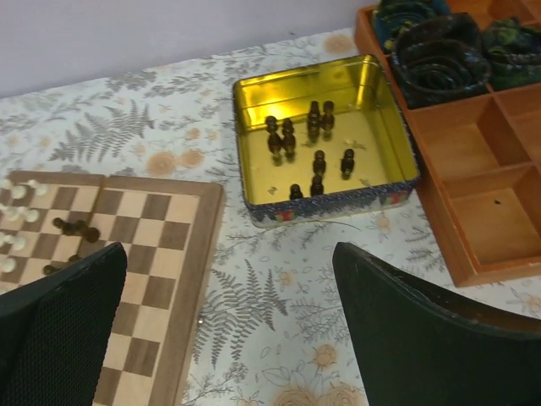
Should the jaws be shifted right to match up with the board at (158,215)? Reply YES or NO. NO
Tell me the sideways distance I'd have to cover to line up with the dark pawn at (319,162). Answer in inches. right 3.9
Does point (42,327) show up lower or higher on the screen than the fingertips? lower
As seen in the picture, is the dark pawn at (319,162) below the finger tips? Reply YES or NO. NO
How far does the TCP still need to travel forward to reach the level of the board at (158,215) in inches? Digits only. 6.7
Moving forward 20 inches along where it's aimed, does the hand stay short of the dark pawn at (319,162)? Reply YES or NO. NO
